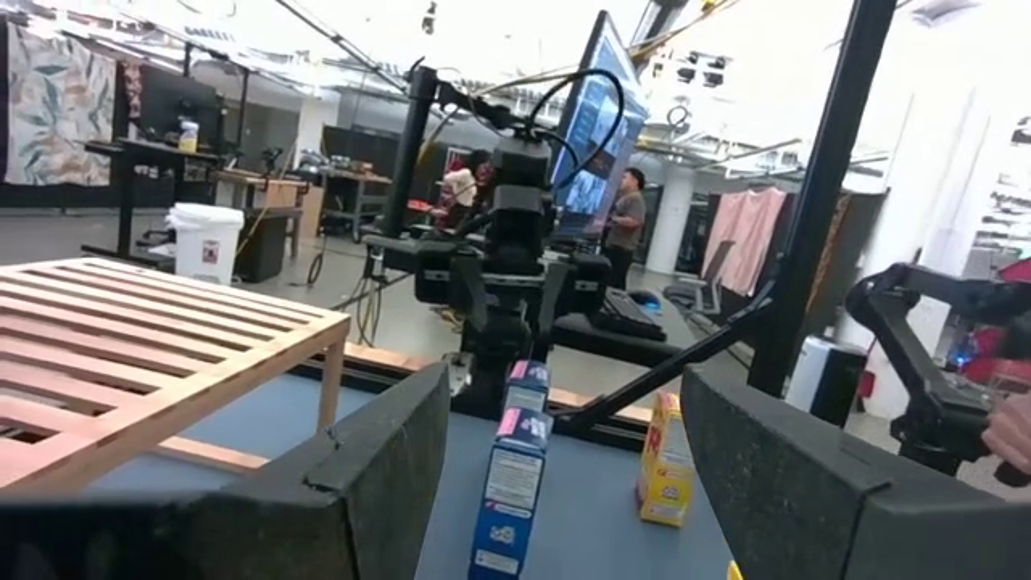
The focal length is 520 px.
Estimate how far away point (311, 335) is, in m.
0.400
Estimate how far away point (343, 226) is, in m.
5.628
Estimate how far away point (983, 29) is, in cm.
335.2
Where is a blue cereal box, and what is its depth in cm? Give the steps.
Position in the image: (527, 384)
Edges: (506, 383), (548, 387)
Size in pixels = √((548 − 506)² + (387 − 383)²) = 42 px
Real size ≈ 4.3 cm
Distance from the camera = focal length × real size / size in pixels = 520 × 4.3 / 42 = 53.2 cm
